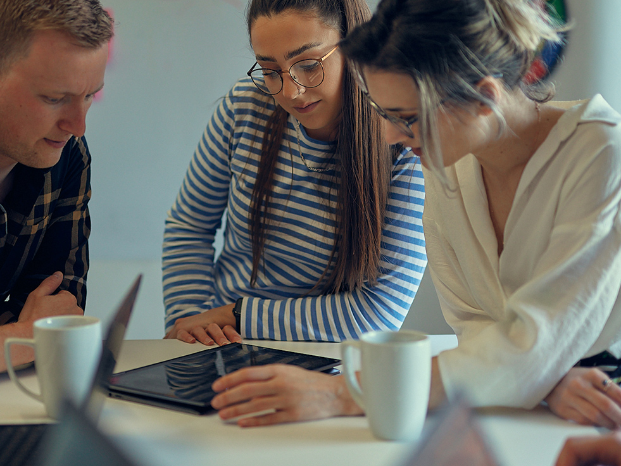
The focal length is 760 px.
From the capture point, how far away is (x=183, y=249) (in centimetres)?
167

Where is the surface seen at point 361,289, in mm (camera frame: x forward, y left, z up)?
(1429, -95, -104)

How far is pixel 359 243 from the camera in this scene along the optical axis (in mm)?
1419

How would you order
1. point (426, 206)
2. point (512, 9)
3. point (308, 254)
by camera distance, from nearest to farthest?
point (512, 9), point (426, 206), point (308, 254)

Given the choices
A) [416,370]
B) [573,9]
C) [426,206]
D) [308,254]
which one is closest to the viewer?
[416,370]

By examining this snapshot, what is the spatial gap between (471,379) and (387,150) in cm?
60

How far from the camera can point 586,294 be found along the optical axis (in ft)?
3.13

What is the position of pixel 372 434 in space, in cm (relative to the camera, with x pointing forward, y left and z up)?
(87, -7, -23)

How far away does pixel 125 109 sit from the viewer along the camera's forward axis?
2.59 metres

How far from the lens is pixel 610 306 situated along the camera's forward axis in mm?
970

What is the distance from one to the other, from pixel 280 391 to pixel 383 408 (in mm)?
146

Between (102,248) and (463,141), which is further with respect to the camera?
(102,248)

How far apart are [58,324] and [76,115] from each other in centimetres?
40

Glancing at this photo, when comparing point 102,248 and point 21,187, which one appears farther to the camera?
point 102,248

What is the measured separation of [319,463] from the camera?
798 millimetres

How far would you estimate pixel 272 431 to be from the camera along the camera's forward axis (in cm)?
88

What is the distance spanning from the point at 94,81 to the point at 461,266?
2.13ft

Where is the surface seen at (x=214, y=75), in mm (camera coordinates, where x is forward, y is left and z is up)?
(2597, 334, 551)

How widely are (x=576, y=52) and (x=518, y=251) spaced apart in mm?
1475

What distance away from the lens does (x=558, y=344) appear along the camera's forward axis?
953 millimetres

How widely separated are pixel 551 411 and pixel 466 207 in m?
0.33

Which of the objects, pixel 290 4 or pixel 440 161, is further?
pixel 290 4

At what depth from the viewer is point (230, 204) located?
1630 mm
